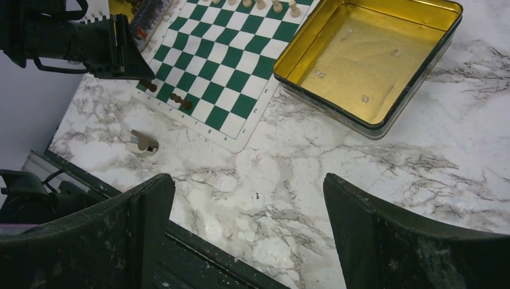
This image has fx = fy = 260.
what's the forward distance to the gold tin @ [360, 56] from the fingertips along the gripper's axis
Round it. Tell me briefly.
Answer:
10 inches ahead.
From the wrist camera view, is the gold tin @ [360, 56] on the gripper's left side? (yes/no)
Answer:
no
Is the separation between the board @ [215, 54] and the tool tip below 10 inches? (yes/no)
Answer:
no
